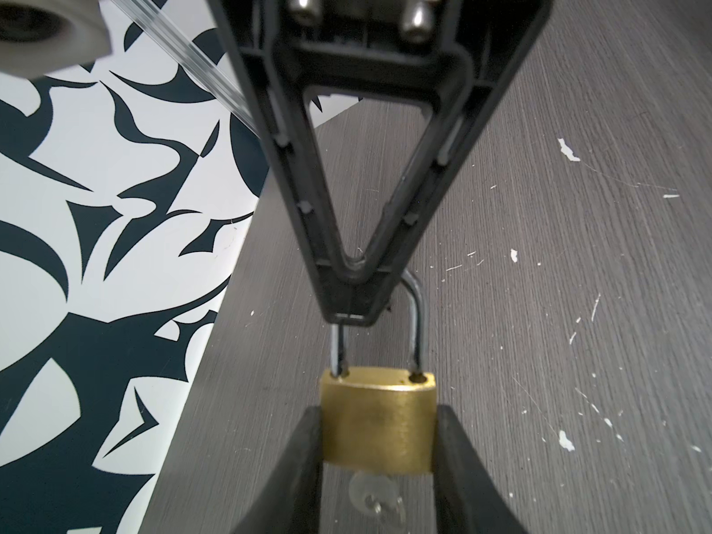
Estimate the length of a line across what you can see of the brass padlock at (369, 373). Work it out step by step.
Physical size ≈ 3.1 cm
Edge pixels: (323, 374), (422, 372)
Size in the image = √((422 - 323)² + (374 - 372)²) = 99 px
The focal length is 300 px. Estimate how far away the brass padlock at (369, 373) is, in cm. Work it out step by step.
Depth = focal length × physical size / size in the image = 300 × 3.1 / 99 = 9.4 cm
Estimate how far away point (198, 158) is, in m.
0.610
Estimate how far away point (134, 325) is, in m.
0.475
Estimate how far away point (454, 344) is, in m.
0.268
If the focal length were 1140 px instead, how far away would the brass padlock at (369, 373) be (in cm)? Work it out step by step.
Depth = focal length × physical size / size in the image = 1140 × 3.1 / 99 = 35.7 cm
